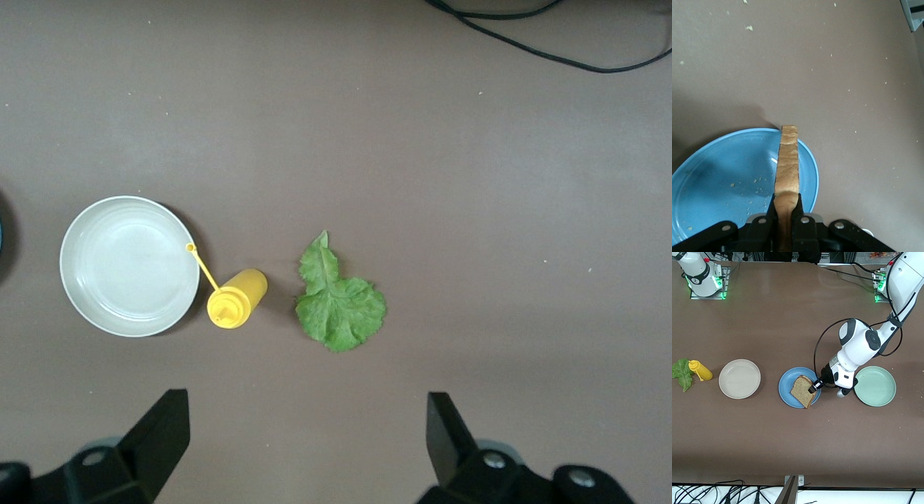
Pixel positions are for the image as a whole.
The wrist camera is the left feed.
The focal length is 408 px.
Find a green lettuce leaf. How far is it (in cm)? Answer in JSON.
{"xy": [338, 304], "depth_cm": 56.4}
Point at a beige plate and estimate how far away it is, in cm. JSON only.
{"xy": [128, 267], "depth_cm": 57.3}
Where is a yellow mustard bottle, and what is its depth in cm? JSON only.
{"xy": [236, 299], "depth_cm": 43.1}
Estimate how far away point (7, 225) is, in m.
0.579
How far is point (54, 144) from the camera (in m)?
0.565
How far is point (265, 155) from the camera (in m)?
0.558
